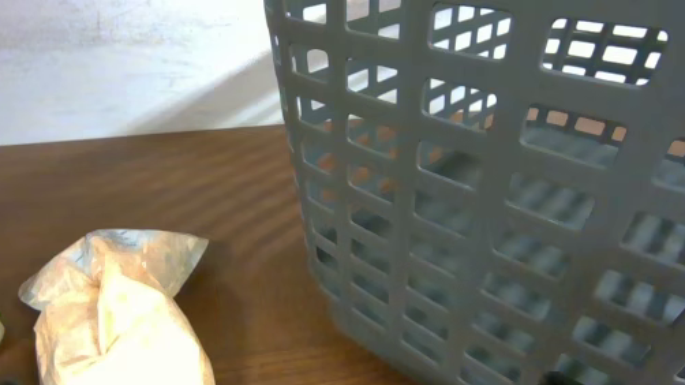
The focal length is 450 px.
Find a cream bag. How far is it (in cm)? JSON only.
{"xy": [124, 357], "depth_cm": 23.7}
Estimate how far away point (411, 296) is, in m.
0.222
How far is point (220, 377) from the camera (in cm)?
28.7
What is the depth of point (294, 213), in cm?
43.7
